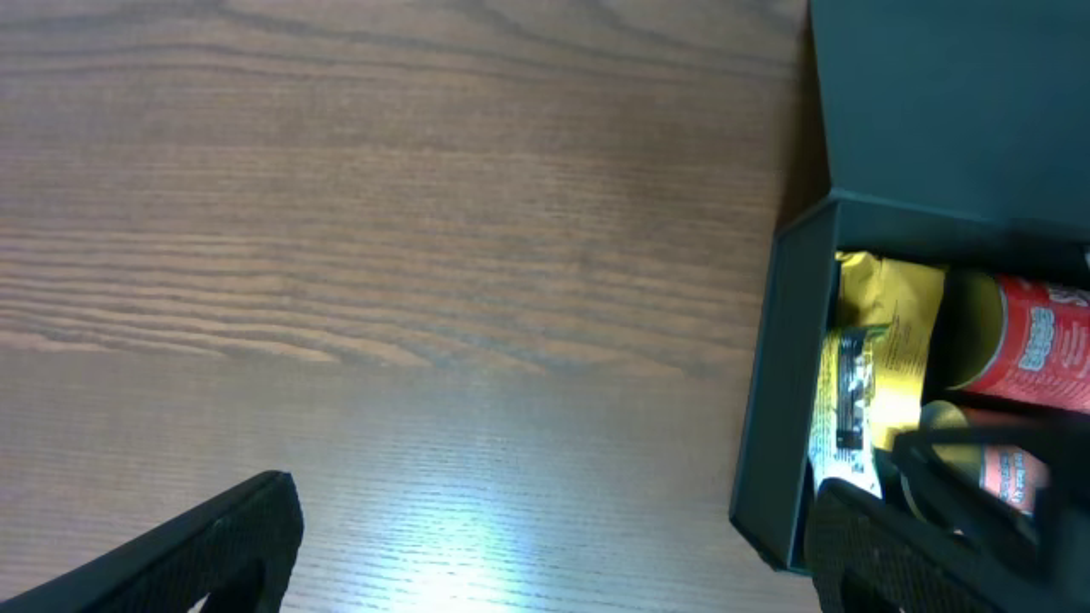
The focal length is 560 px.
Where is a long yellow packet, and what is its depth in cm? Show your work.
Pixel: (891, 290)
Endpoints: (890, 259), (890, 448)
Size in the image = 448 − 259 = 189 px
Actual size ≈ 10.7 cm
Depth = focal length × actual size / size in the image = 560 × 10.7 / 189 = 31.7 cm
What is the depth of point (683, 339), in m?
0.346
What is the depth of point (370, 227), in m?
0.363
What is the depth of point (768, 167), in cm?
35.4
